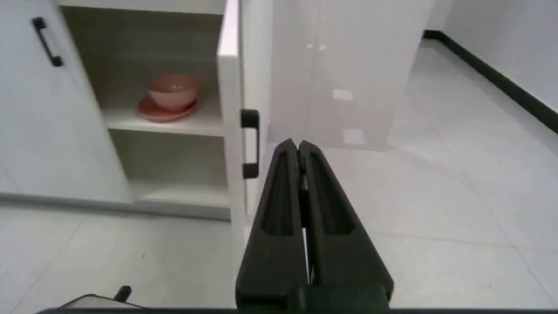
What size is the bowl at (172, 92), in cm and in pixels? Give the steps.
True size ≈ 12.3 cm
Endpoints: (149, 92), (197, 92)
Size in the image = 197 - 149 = 48 px
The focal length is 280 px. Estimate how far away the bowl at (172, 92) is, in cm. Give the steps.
Depth = focal length × true size / size in the image = 280 × 12.3 / 48 = 71.8 cm
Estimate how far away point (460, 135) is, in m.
1.404
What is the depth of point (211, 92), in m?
0.871
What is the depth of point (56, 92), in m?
0.676
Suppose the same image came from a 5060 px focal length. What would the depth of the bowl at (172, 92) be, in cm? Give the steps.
Depth = focal length × true size / size in the image = 5060 × 12.3 / 48 = 1296.6 cm
